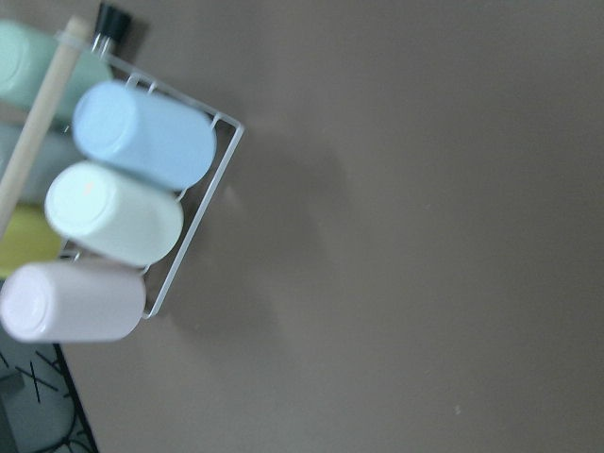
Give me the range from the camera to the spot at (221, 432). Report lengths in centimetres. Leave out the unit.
45.4

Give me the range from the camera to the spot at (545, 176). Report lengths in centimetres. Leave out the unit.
39.1

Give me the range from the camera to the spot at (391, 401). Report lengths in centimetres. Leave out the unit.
42.0

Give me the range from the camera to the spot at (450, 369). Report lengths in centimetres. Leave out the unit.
40.9

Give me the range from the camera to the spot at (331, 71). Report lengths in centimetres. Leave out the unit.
42.7

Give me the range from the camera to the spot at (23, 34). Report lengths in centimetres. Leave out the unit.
34.0

